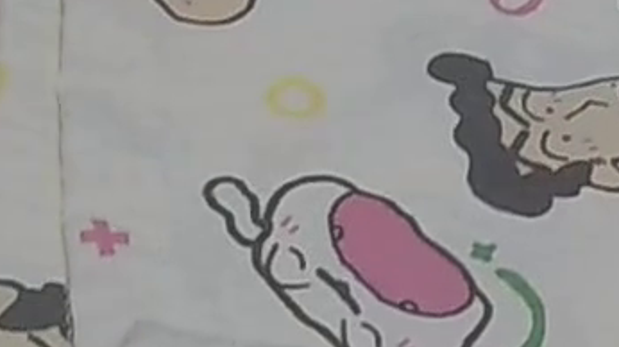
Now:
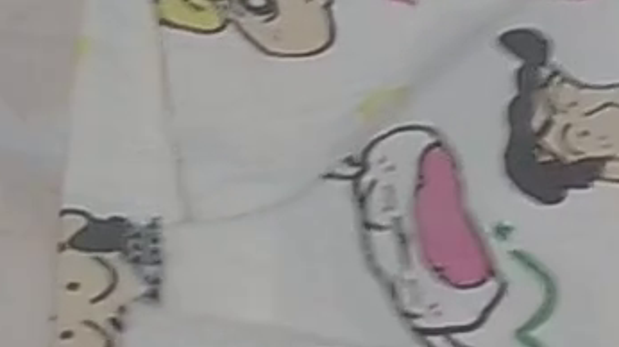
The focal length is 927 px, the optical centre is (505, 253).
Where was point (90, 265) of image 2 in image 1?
out of view
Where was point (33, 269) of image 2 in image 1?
out of view
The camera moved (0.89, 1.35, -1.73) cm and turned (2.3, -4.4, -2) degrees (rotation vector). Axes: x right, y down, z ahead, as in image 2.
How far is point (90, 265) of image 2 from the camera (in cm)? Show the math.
Same point in image 1: out of view, so can't triangulate
Estimated depth ≈ 14.6 cm
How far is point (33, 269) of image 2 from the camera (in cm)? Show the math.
Same point in image 1: out of view, so can't triangulate
Estimated depth ≈ 14.3 cm
